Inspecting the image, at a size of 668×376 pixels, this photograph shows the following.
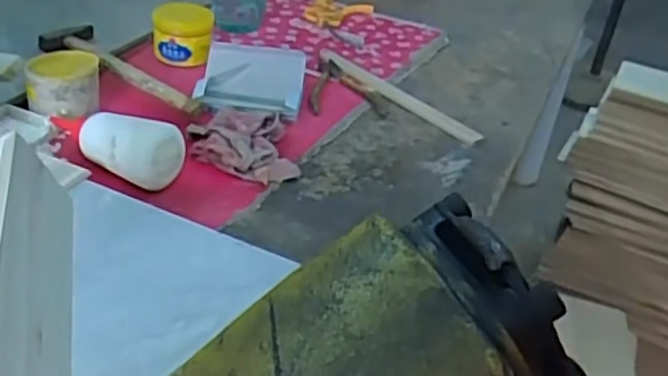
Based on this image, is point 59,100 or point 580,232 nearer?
point 59,100

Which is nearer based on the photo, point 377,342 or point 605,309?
point 377,342

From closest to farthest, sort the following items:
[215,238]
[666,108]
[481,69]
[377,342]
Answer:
[377,342], [215,238], [666,108], [481,69]

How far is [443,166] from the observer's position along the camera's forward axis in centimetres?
81.4

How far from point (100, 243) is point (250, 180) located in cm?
18.4

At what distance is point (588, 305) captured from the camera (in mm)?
1007

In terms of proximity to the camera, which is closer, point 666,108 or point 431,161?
point 431,161

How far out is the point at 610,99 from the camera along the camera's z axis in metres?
0.937

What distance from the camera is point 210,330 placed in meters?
0.542

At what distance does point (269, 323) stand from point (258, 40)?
94.1cm

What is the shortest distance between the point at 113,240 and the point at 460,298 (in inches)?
19.01

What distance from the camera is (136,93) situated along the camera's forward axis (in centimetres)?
85.3

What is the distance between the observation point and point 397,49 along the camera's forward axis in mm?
1096

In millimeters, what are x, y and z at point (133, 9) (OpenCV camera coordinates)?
(-307, -273, 1108)

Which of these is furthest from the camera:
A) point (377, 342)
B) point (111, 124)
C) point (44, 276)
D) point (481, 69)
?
point (481, 69)

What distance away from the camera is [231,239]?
2.048ft

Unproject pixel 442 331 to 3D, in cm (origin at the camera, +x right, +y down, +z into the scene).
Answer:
(2.3, 3.1, 16.3)

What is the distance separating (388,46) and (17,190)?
31.94 inches

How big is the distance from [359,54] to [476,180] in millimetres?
341

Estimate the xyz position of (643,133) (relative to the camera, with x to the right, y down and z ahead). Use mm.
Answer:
(376, -66, 924)

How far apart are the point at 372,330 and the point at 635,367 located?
941 mm

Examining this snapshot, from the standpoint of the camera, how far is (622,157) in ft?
3.083

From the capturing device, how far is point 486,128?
2.978 feet
